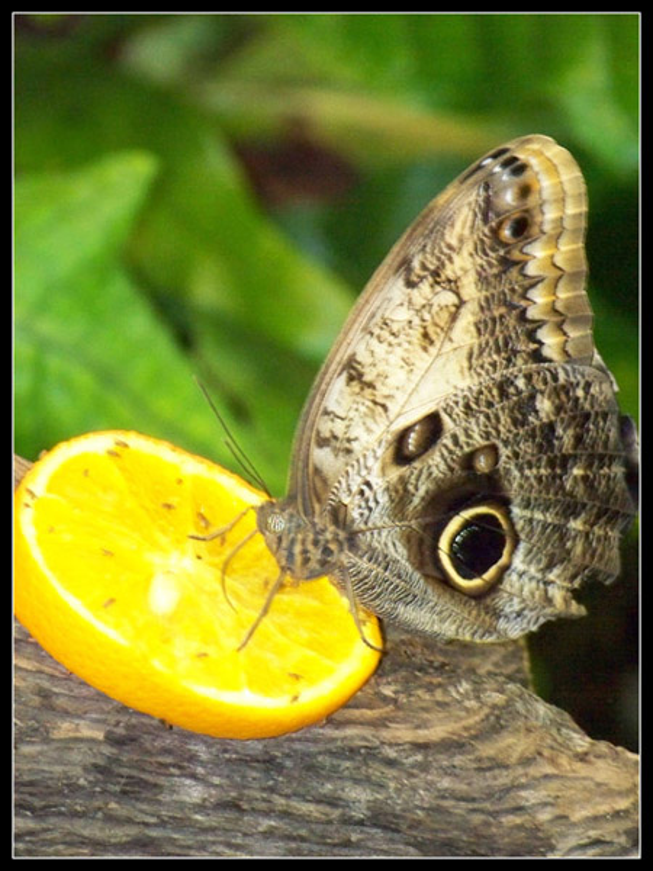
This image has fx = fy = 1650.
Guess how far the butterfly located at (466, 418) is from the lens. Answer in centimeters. 28.7 cm.
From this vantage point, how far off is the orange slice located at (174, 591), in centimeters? 27.6 cm.
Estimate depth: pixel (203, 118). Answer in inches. 15.3 in.
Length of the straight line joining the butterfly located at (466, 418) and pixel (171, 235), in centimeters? 11.9 cm.
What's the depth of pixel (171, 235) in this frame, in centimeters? 38.1 cm.
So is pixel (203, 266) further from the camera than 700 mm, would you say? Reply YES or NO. NO.
